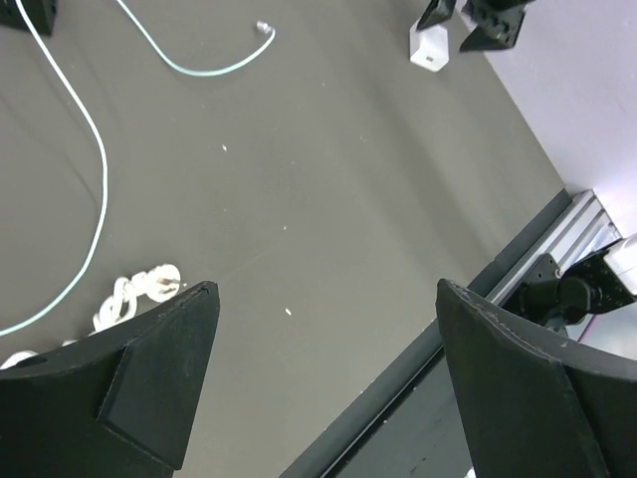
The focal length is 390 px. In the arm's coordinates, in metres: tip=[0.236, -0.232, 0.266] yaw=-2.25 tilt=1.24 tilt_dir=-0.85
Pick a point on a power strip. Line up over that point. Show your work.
Power strip: at (45, 17)
Going straight down, the gripper lands at: (212, 339)
Gap right in the image ≈ -0.182 m
Gap up in the image ≈ 0.275 m
Image right, in the arm's axes = (cos(yaw), sin(yaw)) = (cos(-2.25), sin(-2.25)) = (-0.628, -0.778)
Image up, in the arm's axes = (-sin(yaw), cos(yaw)) = (0.778, -0.628)
Move = gap right × image right + gap up × image up = -0.182 × (-0.628, -0.778) + 0.275 × (0.778, -0.628) = (0.328, -0.031) m
Target = tip + move = (0.236, -0.232) + (0.328, -0.031) = (0.564, -0.263) m
Length of the move = √(0.328² + (-0.031)²) = 0.329 m
Already lined up (within 0.02 m)? 0.329 ≥ 0.02, so no
